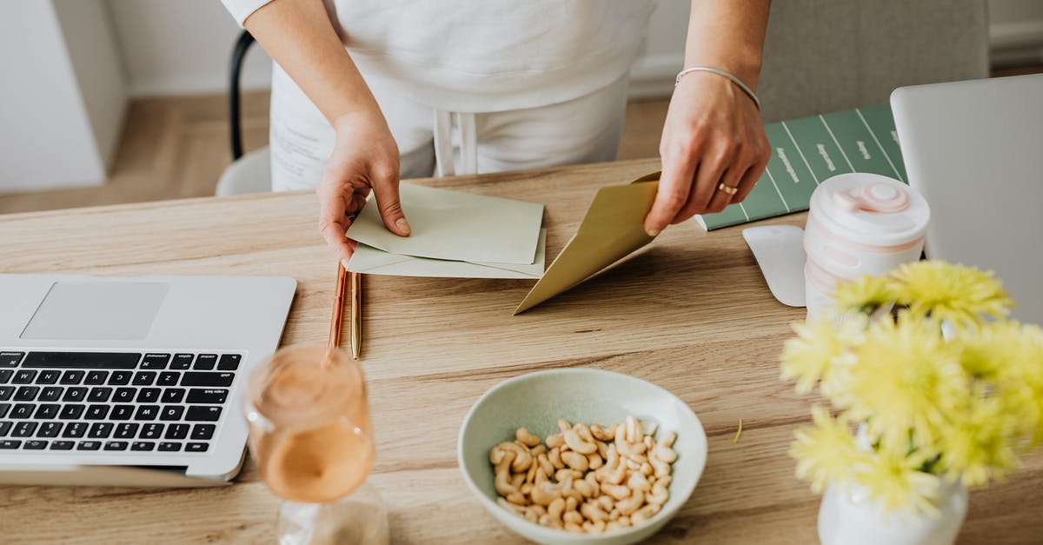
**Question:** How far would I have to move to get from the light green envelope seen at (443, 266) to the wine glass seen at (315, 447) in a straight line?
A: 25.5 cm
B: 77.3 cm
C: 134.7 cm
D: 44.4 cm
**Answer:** A: 25.5 cm

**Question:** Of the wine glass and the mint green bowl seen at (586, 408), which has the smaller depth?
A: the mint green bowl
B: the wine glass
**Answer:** B: the wine glass

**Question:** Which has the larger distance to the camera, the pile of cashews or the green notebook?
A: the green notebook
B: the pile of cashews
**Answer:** A: the green notebook

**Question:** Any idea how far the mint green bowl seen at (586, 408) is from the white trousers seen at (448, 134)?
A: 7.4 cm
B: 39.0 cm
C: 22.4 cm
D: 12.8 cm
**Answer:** B: 39.0 cm

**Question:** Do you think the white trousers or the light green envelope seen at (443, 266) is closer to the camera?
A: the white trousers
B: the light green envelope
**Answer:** B: the light green envelope

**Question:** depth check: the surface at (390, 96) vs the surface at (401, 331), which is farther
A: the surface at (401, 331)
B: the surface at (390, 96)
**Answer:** B: the surface at (390, 96)

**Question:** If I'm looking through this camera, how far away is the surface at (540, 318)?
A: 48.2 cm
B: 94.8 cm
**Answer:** B: 94.8 cm

